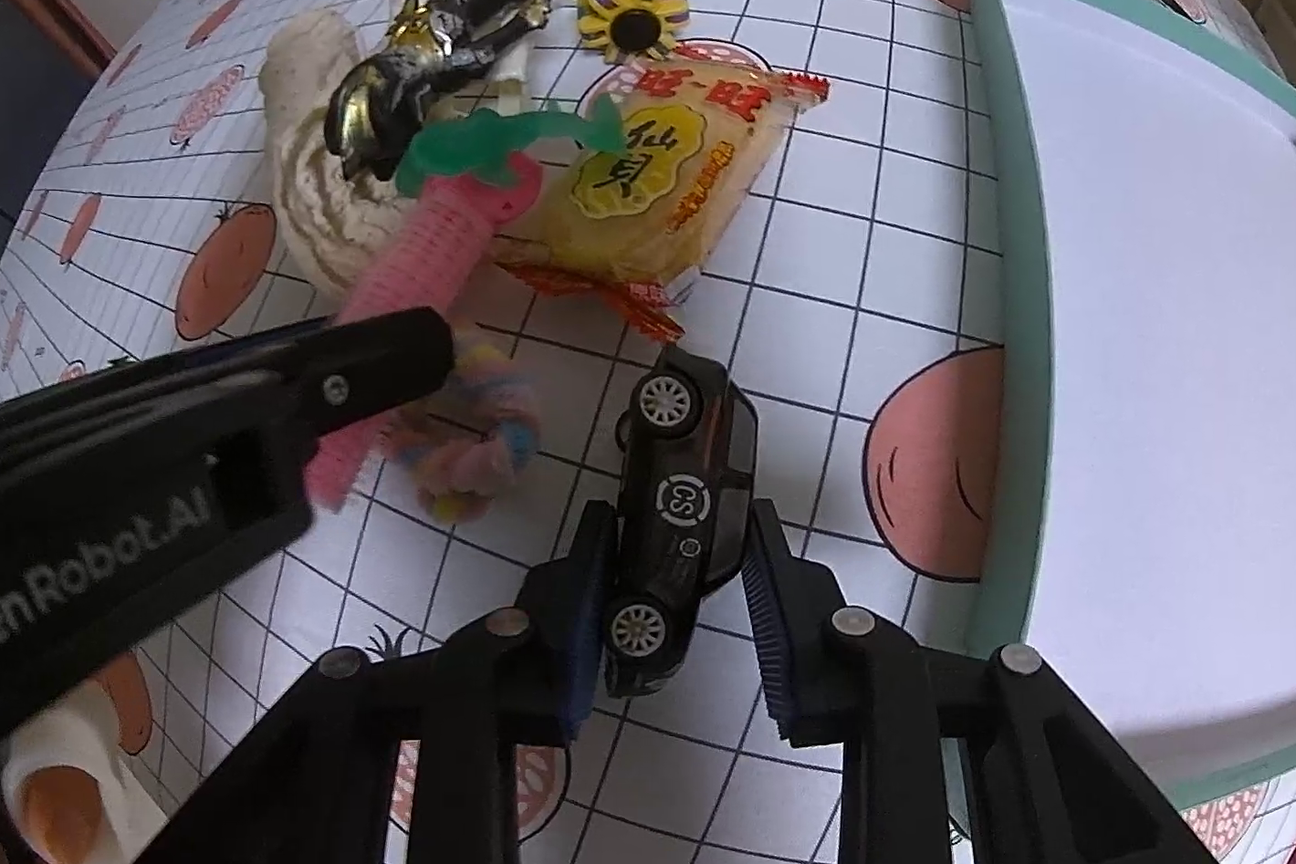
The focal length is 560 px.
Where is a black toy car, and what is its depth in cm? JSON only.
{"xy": [689, 429], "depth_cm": 10.7}
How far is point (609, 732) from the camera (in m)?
0.12
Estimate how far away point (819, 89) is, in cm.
15.8
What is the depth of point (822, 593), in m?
0.09
